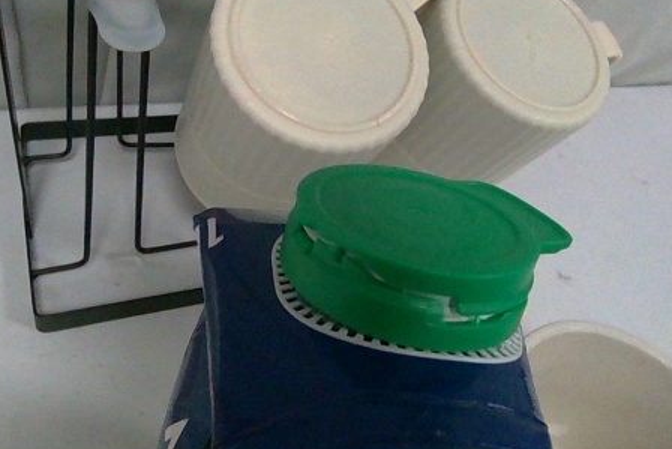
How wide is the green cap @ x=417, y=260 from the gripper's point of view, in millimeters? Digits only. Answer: 30
